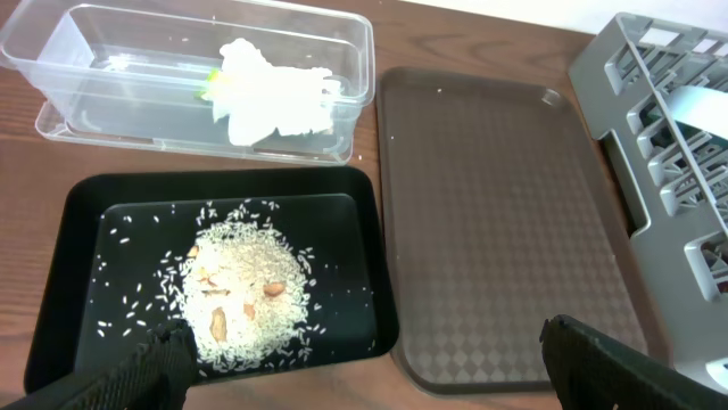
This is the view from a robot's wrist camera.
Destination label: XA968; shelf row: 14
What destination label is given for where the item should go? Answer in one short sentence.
The destination label is XA968.
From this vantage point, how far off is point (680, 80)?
60.1cm
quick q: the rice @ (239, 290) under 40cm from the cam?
Yes
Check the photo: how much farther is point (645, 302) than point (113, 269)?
7.8cm
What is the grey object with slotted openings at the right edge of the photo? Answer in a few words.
A grey plastic basket or crate.
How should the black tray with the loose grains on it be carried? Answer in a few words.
Keep it level to avoid spills.
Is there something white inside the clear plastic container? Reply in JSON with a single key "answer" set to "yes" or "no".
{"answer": "yes"}
